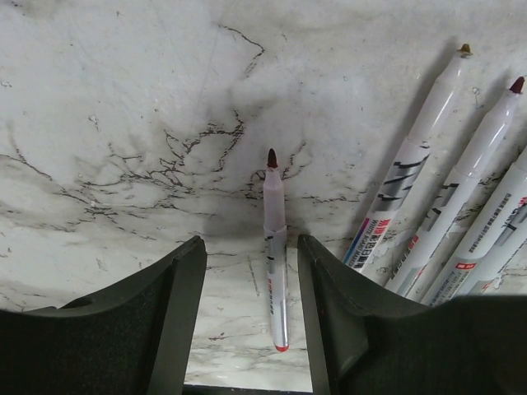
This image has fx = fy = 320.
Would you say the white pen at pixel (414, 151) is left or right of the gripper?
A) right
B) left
A) right

